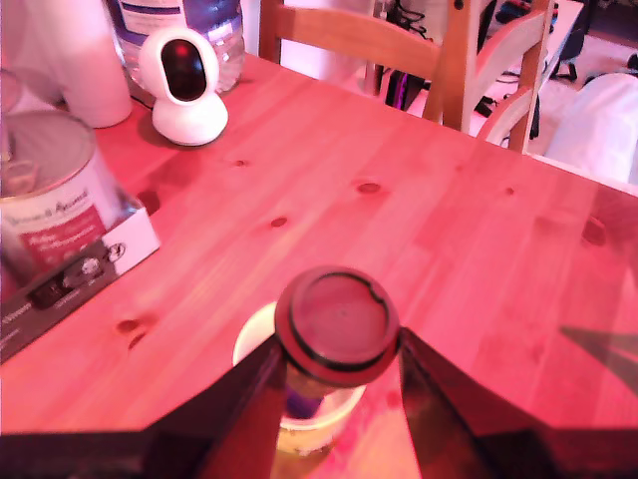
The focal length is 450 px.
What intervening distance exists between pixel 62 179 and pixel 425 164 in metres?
0.364

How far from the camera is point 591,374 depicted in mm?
359

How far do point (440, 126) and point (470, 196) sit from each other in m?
0.126

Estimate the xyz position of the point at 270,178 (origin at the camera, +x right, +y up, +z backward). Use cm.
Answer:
(-5.6, 7.1, -49.0)

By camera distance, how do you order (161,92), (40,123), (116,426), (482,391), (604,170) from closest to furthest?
(482,391), (116,426), (40,123), (161,92), (604,170)

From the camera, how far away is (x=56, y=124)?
34.1 centimetres

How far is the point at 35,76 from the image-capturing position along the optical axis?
509 mm

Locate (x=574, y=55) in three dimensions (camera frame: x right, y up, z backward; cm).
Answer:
(119.6, 89.1, -214.0)

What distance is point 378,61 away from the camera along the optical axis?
70.0cm

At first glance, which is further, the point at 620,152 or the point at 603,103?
the point at 603,103

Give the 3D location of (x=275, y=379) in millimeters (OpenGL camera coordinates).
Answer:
(-11, -33, -108)

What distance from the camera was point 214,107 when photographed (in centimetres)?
50.7

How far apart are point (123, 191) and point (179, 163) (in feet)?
0.424

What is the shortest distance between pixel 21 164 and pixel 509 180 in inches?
18.12

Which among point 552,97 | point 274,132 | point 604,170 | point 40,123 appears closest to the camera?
point 40,123

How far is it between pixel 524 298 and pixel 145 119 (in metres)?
0.465

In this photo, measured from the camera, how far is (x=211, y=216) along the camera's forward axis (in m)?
0.449

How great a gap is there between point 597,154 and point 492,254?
48.07 inches

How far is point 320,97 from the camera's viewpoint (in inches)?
23.41

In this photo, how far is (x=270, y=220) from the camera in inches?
17.71

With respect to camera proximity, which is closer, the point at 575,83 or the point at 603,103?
the point at 603,103

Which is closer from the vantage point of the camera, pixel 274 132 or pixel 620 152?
pixel 274 132

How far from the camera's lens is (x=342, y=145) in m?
0.531
